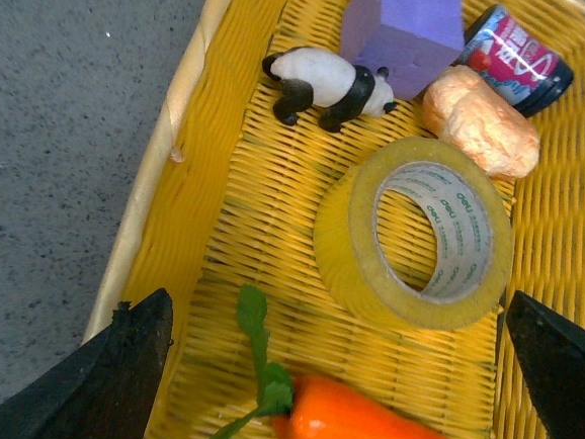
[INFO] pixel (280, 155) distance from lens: 26 centimeters
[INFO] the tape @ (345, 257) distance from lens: 21 centimeters
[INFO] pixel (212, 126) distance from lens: 21 centimeters
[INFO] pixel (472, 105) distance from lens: 26 centimeters
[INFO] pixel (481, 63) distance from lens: 30 centimeters
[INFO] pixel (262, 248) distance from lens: 23 centimeters
